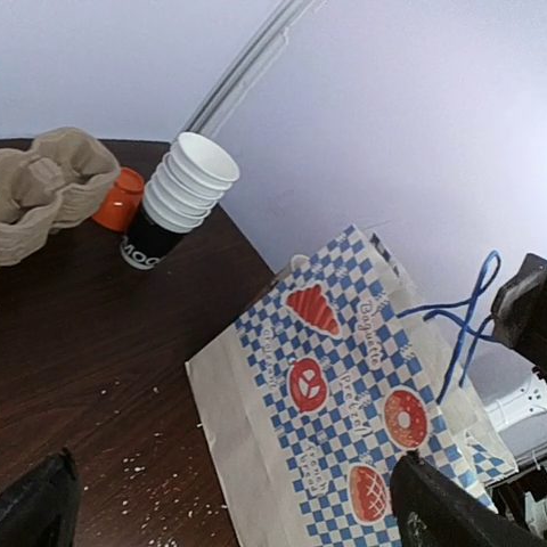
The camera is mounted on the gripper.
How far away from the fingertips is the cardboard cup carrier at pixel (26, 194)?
15.5in

